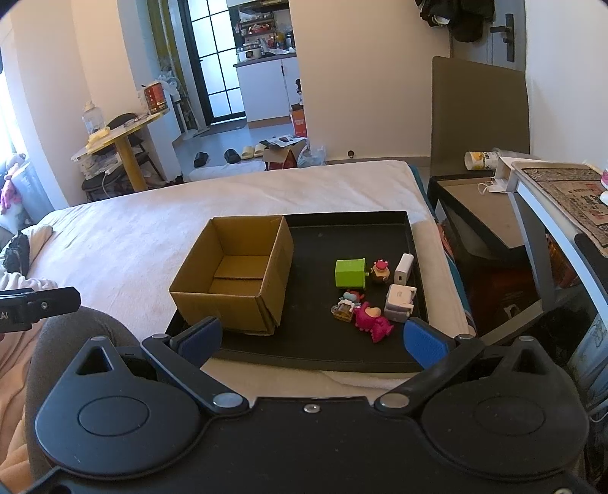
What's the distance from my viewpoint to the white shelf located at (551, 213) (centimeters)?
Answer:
22.5 cm
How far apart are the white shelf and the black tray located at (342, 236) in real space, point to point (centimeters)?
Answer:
40.1 cm
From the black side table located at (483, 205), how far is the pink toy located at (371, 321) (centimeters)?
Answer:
47.5 cm
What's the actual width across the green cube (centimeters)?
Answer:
5.2 cm
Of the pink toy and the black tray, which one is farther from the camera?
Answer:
the black tray
